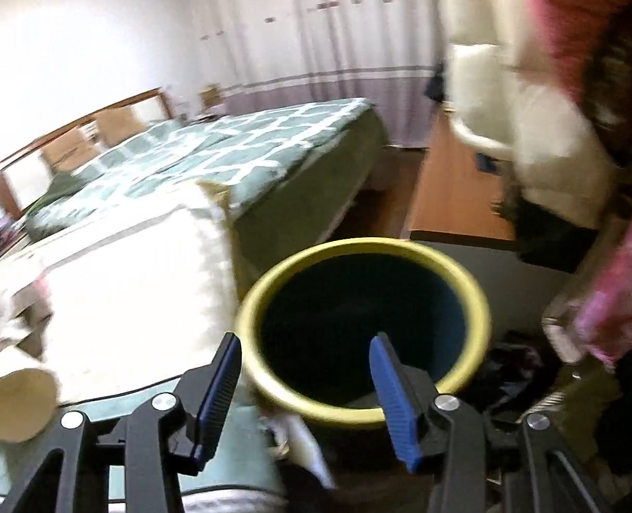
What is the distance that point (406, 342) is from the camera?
404 mm

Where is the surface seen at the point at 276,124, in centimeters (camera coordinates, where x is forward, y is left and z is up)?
(169.3, 21.7, 74.6)

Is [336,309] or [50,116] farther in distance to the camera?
[50,116]

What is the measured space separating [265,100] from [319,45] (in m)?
0.843

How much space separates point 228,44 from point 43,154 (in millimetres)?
2208

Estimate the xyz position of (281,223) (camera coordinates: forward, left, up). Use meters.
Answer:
(1.063, 0.114, 0.111)

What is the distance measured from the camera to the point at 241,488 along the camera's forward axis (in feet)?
0.449

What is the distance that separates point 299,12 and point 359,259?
3.091 m

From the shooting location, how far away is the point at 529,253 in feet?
1.218

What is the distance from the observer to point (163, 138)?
2.302 meters

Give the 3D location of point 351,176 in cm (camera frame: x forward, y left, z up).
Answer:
(159.8, -18.3, 40.8)

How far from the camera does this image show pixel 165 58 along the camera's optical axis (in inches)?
104.94

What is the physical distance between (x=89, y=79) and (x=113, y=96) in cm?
31.2

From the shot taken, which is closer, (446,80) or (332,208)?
(332,208)

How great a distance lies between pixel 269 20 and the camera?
253.2 centimetres

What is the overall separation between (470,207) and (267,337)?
564 millimetres

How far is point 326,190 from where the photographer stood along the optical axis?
1348 mm

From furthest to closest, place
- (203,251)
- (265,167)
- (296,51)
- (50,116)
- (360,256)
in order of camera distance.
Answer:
(296,51) > (50,116) > (265,167) > (360,256) > (203,251)

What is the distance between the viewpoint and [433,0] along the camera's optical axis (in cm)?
193.3

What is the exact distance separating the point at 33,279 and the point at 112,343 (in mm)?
156

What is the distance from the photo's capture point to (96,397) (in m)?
0.186

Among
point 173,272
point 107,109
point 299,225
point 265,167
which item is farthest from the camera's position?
point 107,109

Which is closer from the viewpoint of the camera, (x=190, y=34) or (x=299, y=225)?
(x=299, y=225)
